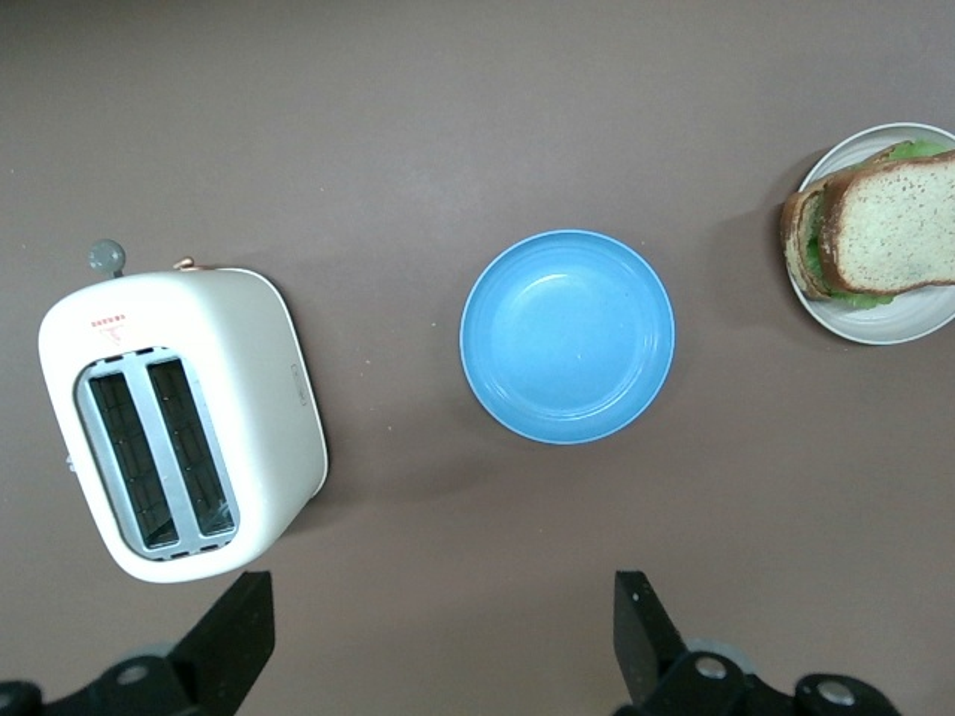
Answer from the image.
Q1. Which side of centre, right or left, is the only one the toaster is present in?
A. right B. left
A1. B

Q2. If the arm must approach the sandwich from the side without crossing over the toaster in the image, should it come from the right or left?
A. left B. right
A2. B

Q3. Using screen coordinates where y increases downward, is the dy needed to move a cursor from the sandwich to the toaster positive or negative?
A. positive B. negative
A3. A

